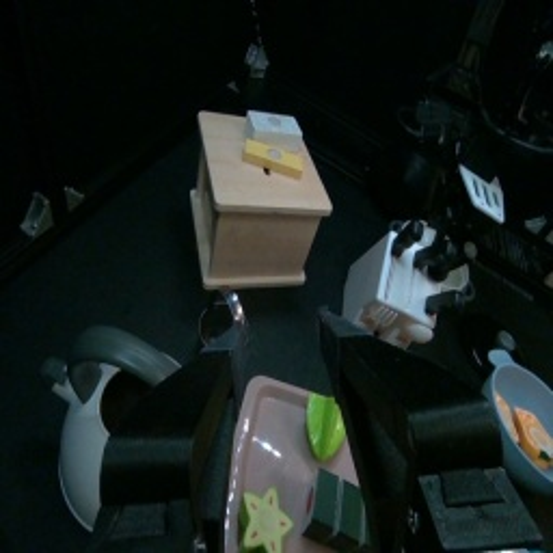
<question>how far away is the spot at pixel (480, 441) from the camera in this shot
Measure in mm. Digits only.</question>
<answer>70</answer>
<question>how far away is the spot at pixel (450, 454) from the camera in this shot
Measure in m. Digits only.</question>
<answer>0.070</answer>
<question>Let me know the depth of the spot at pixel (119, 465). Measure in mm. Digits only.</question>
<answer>69</answer>
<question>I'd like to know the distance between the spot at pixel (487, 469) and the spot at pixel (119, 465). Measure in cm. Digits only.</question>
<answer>7.6</answer>
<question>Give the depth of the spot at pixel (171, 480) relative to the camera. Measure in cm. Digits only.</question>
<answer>6.9</answer>
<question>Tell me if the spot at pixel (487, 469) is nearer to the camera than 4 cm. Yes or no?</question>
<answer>No.</answer>
